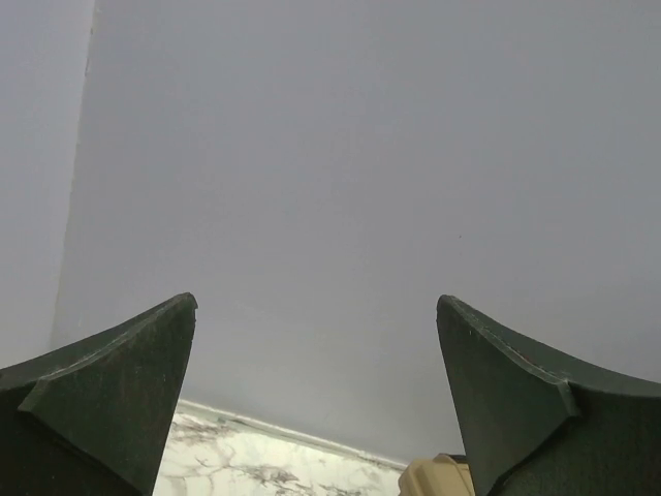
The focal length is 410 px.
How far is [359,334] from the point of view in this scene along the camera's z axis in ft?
2.387

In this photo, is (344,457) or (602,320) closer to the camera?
(602,320)

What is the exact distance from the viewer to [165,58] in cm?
52.8

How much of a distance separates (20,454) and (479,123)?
2.005 ft

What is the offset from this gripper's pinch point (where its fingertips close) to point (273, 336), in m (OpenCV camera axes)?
(-0.102, 0.130, 0.575)

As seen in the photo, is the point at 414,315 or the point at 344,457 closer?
the point at 414,315

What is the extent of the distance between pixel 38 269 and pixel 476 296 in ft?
2.246

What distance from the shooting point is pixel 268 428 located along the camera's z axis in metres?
0.798

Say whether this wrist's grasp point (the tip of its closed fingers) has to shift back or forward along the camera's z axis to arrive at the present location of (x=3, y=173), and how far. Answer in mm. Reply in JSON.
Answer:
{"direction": "forward", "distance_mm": 279}

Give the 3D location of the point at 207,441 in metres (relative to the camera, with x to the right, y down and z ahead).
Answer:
(-0.226, 0.336, 0.716)

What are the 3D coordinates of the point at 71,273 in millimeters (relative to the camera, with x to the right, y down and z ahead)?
(-430, 33, 657)

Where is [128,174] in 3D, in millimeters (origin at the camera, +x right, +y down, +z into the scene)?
(-301, -116, 589)

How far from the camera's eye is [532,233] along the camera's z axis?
2.134 feet

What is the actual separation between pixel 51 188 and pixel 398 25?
0.505 metres

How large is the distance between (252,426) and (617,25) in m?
0.869

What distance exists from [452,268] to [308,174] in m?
0.285

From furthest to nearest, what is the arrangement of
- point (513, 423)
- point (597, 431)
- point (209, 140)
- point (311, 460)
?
1. point (311, 460)
2. point (209, 140)
3. point (513, 423)
4. point (597, 431)

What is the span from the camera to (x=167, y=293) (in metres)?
0.681

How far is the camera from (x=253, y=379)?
2.514 ft

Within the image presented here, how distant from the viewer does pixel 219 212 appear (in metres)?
0.621

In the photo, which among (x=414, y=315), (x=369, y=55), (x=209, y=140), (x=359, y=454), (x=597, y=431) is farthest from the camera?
(x=359, y=454)

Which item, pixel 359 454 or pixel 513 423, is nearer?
pixel 513 423

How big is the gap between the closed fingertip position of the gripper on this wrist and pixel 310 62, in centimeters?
47.3

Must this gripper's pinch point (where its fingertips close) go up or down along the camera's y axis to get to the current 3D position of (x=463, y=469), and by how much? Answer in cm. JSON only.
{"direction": "down", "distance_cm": 30.9}

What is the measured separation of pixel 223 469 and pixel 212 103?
58.9 cm

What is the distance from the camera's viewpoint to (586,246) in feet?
2.177

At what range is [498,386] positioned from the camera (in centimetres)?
9.4
